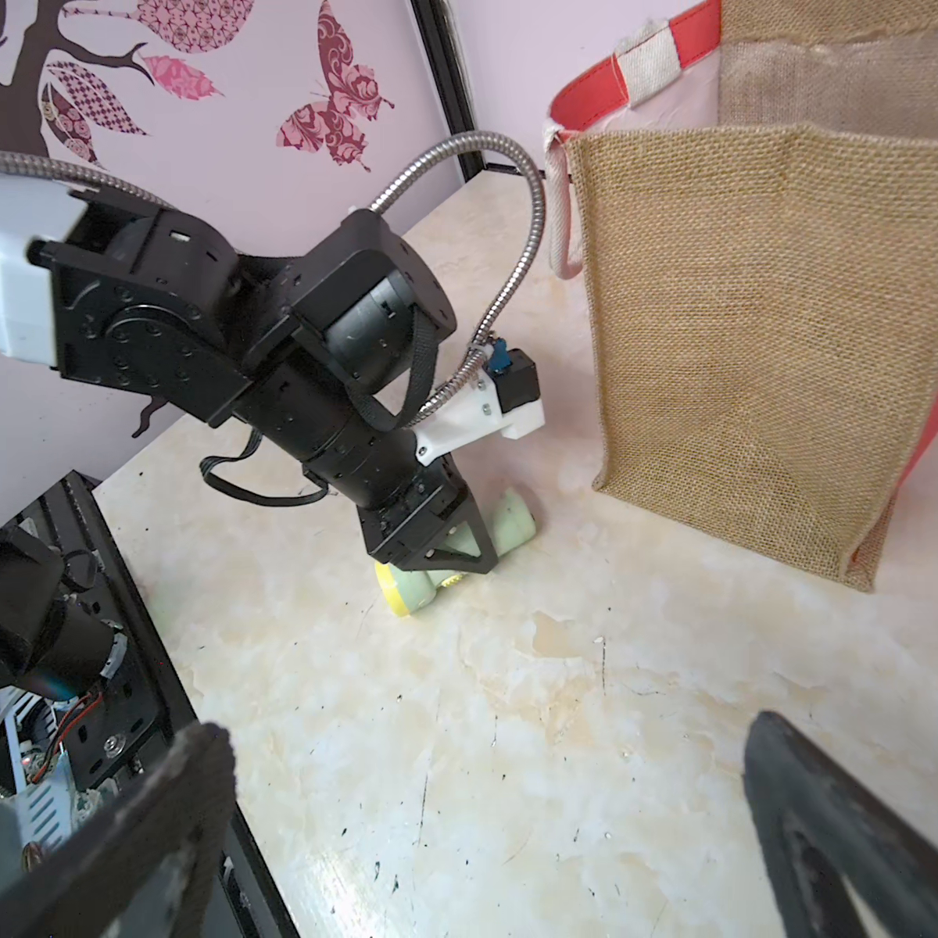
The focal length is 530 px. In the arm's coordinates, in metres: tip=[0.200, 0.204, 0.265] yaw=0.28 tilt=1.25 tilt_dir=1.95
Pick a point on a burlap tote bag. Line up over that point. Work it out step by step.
Burlap tote bag: at (817, 229)
Where the gripper would land: (626, 912)
Offset right in the picture: about 0.132 m
Offset up in the picture: about 0.189 m
Picture right, in the arm's axes = (cos(yaw), sin(yaw)) = (cos(0.28), sin(0.28)) = (0.961, 0.276)
Picture up, in the arm's axes = (-sin(yaw), cos(yaw)) = (-0.276, 0.961)
Move = offset right * picture right + offset up * picture up = 0.132 * (0.961, 0.276) + 0.189 * (-0.276, 0.961) = (0.075, 0.218) m
Goal = tip + move = (0.200, 0.204) + (0.075, 0.218) = (0.275, 0.422) m
Length of the move = sqrt(0.075^2 + 0.218^2) = 0.231 m
Lined up to begin with (within 0.02 m)? 0.231 >= 0.02, so no
